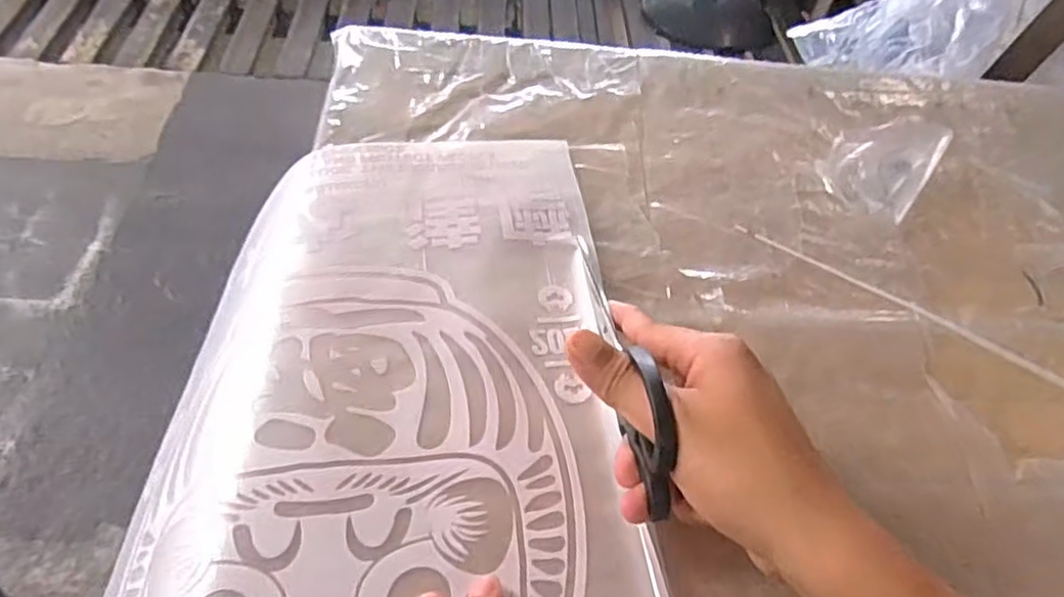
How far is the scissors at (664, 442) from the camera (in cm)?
34.7
